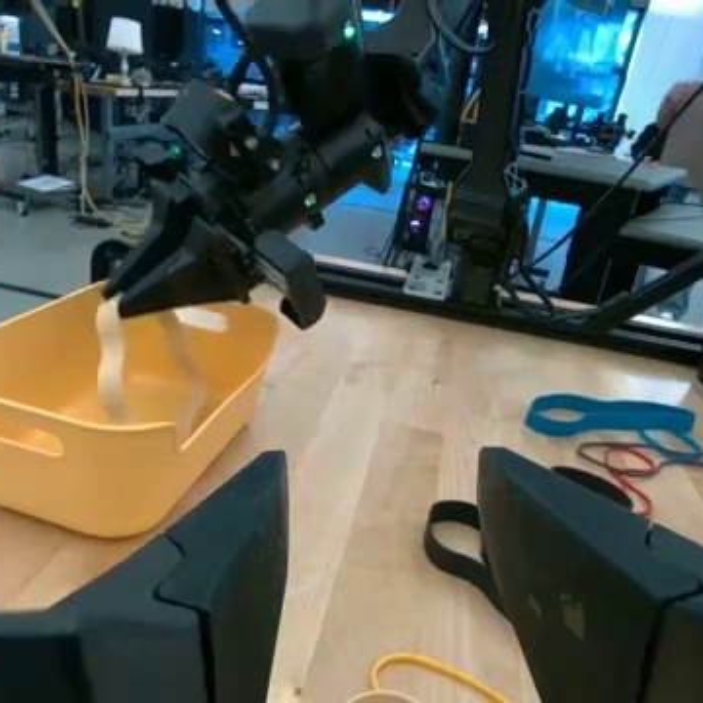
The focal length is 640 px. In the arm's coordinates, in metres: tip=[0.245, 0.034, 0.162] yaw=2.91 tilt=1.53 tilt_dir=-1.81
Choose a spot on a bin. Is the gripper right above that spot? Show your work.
Bin: pixel (92, 440)
Spot straight below the gripper: below the image
Error right in the image ~ -0.103 m
Error up in the image ~ 0.159 m
Image right, in the arm's axes = (cos(yaw), sin(yaw)) = (cos(2.91), sin(2.91)) = (-0.973, 0.230)
Image up, in the arm's axes = (-sin(yaw), cos(yaw)) = (-0.230, -0.973)
Move = error right * image right + error up * image up = -0.103 * (-0.973, 0.230) + 0.159 * (-0.230, -0.973) = (0.064, -0.178) m
Goal = tip + move = (0.245, 0.034) + (0.064, -0.178) = (0.309, -0.144) m
Length of the move = sqrt(0.064**2 + (-0.178)**2) = 0.189 m
Lined up (within 0.02 m)? 0.189 >= 0.02, so no
